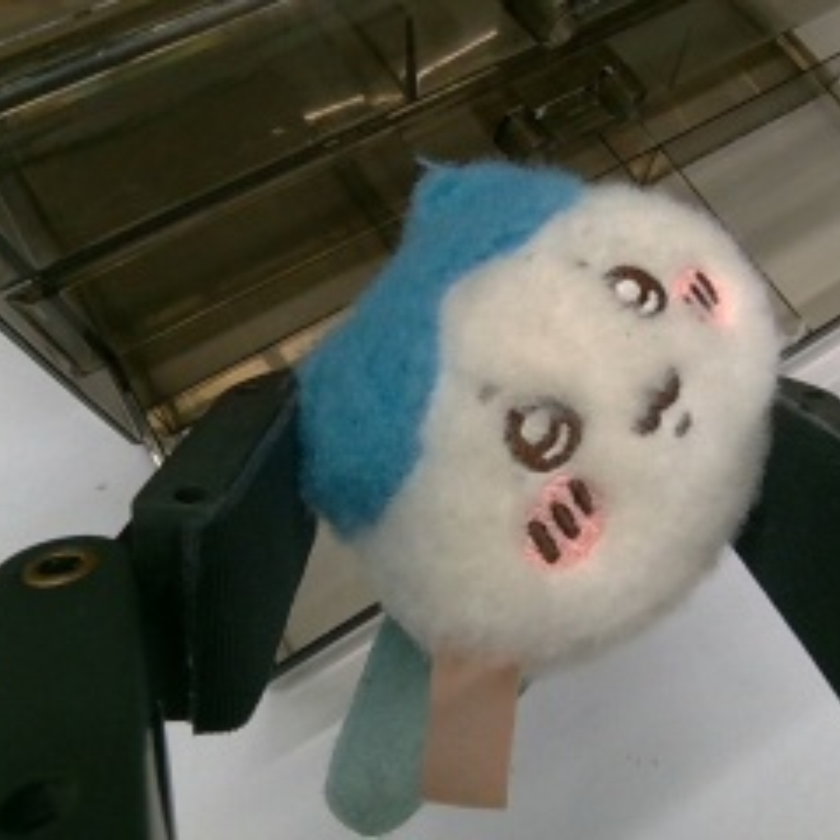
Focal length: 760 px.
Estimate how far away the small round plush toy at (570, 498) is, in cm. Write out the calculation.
Actual size ≈ 4.5 cm
Endpoints: (309, 498), (750, 498)
Size in pixels = 750 - 309 = 441 px
Depth = focal length · actual size / size in pixels = 760 · 4.5 / 441 = 7.8 cm
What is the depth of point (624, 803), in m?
0.162
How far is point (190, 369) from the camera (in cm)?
19.0
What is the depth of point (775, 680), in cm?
17.2
